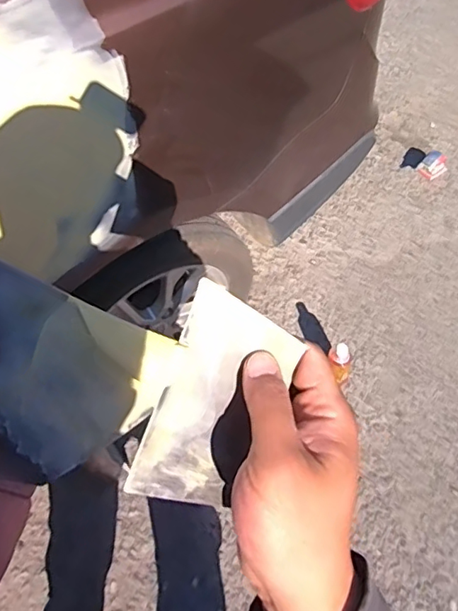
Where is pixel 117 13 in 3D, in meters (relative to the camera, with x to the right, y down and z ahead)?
(-0.164, -0.430, 0.712)

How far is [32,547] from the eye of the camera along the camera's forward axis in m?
1.447

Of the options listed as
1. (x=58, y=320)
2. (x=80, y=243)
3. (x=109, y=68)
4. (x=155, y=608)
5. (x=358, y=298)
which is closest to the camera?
(x=58, y=320)

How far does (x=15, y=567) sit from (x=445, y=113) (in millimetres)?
2226

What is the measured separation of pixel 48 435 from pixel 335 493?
0.495 ft

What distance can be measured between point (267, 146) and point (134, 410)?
0.881m

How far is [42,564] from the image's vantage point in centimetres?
143.2

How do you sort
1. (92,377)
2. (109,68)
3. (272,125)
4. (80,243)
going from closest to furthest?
1. (92,377)
2. (109,68)
3. (80,243)
4. (272,125)

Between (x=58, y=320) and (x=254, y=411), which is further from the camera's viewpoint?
(x=254, y=411)

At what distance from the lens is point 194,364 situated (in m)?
0.309

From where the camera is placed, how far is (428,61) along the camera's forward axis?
2.415m

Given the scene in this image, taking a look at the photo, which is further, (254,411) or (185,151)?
(185,151)

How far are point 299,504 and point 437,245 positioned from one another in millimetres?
1758

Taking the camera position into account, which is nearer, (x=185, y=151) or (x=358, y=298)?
(x=185, y=151)

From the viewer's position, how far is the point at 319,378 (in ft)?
1.007

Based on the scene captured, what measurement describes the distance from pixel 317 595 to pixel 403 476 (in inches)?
50.79

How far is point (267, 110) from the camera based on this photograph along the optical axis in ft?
3.348

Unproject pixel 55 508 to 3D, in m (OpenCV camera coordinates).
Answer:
(-0.429, 0.488, 1.483)

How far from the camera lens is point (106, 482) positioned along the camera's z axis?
1495 mm

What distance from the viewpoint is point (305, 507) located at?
0.885 ft

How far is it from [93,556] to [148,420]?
4.087ft

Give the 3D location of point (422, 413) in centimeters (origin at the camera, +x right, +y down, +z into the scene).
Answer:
(55.4, 29.0, 152.7)

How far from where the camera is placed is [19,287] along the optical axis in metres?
0.240
